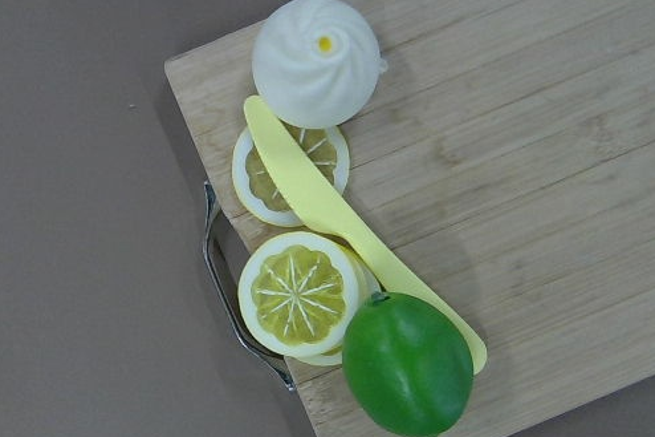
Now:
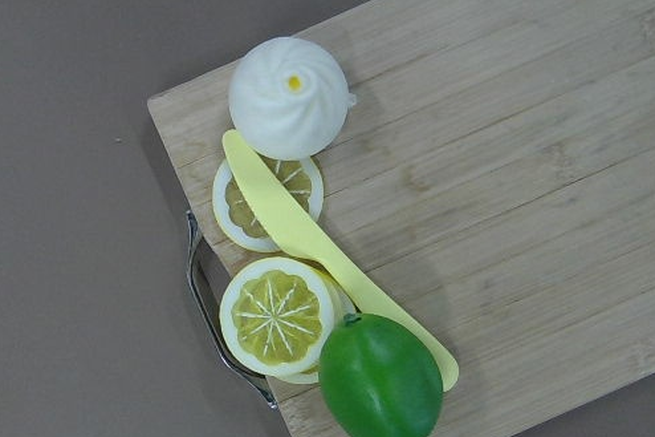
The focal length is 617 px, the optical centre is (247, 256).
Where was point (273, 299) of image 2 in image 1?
[295, 276]
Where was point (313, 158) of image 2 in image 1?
[339, 128]
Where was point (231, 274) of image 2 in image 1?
[250, 249]
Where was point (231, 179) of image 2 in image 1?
[252, 149]
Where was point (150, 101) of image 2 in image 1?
[167, 64]
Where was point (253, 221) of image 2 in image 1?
[275, 193]
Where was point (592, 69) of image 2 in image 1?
[635, 39]
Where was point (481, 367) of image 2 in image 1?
[511, 350]
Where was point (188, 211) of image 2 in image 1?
[206, 182]
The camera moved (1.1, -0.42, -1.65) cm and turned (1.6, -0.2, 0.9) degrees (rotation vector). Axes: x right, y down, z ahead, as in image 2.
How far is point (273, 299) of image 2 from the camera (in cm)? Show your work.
Same point in image 1: (295, 276)
Lens distortion: small
Without the rotation = (295, 276) rotated by (-1.6, 0.2, -0.9) degrees = (298, 293)
Parallax in x = 298 - 273 = 25 px
Pixels from centre = 298 - 247 = 51 px
Depth = (focal length * move right - pixels from centre * move ahead) / parallax = (617 * 1.1 - 51 * (-1.65)) / 25 = (678.7 - (-84.15)) / 25 = 762.85 / 25 = 30.5 cm
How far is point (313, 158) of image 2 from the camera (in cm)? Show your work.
Same point in image 1: (339, 128)
Lens distortion: small
Without the rotation = (339, 128) rotated by (-1.6, 0.2, -0.9) degrees = (339, 144)
Parallax in x = 339 - 313 = 26 px
Pixels from centre = 339 - 247 = 92 px
Depth = (focal length * move right - pixels from centre * move ahead) / parallax = (617 * 1.1 - 92 * (-1.65)) / 26 = (678.7 - (-151.8)) / 26 = 830.5 / 26 = 31.9 cm
